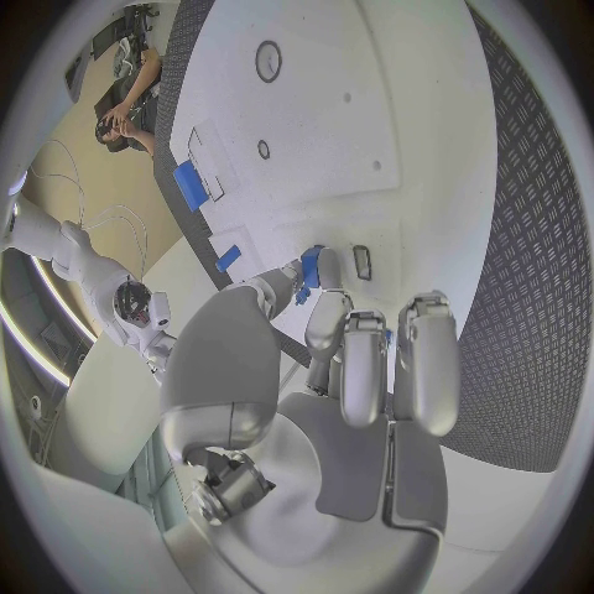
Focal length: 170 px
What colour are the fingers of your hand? Silver-grey.
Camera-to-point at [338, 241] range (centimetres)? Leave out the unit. 11.5
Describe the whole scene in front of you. Your grey robotic hand reaches over a white work surface with several blue pieces and dark outlined shapes on it. A patterned dark grey surface lies to the right, and a white robot arm is visible on the left. A person with dark hair is at the upper left, in front of a tan area.
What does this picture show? It shows a wide-angle view of a robotic hand near small blue objects on a white surface, with a person and another robot arm in the background.
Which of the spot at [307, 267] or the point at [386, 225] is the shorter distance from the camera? point at [386, 225]
